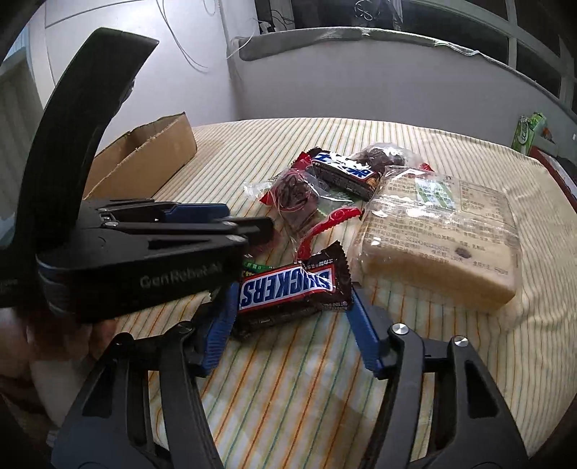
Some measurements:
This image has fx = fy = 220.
Which is the closer of the two, the cloth near (324,397) or the box near (144,163)?
=> cloth
Which is the closer of the two, point (441,221) or point (321,382)?
=> point (321,382)
Which is the closer of the two, point (272,209) or the Snickers near (292,288)?
=> Snickers near (292,288)
Which is the closer of the two, point (299,242) or point (246,388)?
=> point (246,388)
Which is the closer of the two, point (405,100) or point (203,126)?
=> point (203,126)
